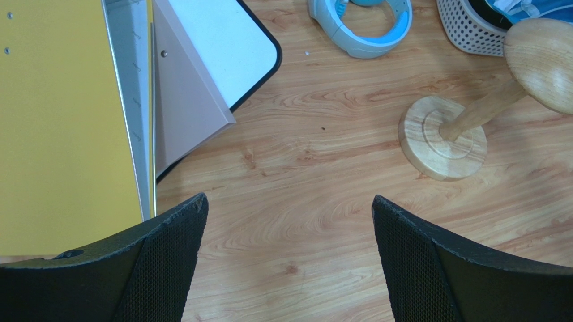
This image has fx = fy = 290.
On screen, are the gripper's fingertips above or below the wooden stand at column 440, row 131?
below
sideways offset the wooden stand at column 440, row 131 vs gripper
247 mm right
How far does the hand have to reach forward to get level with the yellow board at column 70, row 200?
83 mm
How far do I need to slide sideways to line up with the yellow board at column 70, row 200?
235 mm left
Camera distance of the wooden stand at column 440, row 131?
479 mm
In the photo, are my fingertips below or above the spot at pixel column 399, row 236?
above
